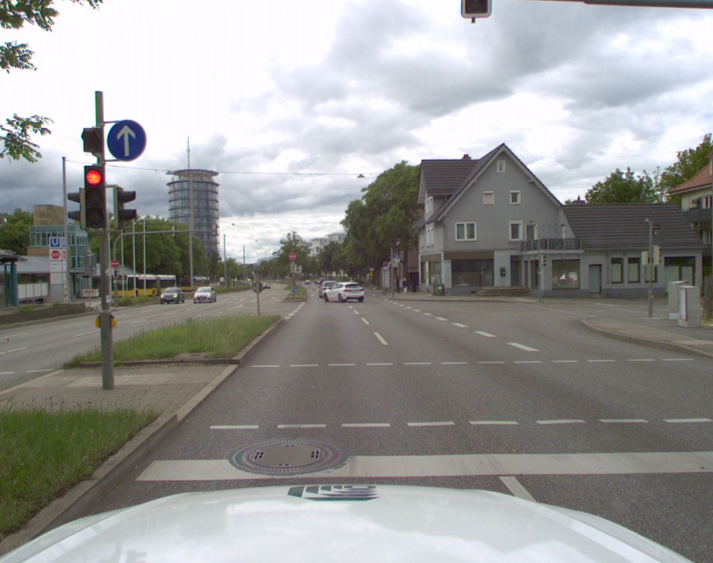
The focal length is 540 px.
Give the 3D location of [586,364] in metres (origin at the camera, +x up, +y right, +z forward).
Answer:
(-1.46, 4.02, 9.82)

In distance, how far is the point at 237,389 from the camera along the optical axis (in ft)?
25.2

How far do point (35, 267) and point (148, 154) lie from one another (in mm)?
55320

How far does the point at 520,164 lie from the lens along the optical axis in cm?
4378

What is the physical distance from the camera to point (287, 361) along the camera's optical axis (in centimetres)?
1035

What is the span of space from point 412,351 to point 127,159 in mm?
6748

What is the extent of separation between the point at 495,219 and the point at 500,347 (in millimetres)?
33602

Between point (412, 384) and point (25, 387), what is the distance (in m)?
5.67

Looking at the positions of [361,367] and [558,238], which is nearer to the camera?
[361,367]

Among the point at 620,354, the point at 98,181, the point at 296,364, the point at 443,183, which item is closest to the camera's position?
the point at 98,181

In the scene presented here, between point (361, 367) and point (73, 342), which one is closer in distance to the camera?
point (361, 367)

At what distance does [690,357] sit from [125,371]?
10.5 meters

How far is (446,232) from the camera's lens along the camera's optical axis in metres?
44.1

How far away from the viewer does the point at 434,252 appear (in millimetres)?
48007

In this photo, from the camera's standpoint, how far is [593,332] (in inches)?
625

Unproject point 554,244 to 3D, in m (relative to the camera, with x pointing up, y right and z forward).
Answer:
(2.68, 14.25, 40.27)

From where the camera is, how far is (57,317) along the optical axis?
29.5m

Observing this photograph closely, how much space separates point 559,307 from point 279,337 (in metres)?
21.4

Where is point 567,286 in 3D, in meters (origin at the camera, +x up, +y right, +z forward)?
(-0.38, 15.38, 40.88)

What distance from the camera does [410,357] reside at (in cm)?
1084

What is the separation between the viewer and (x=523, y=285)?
44636 millimetres

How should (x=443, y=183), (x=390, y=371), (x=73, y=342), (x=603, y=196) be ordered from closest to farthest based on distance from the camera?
(x=390, y=371) → (x=73, y=342) → (x=443, y=183) → (x=603, y=196)

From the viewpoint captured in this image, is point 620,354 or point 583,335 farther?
point 583,335
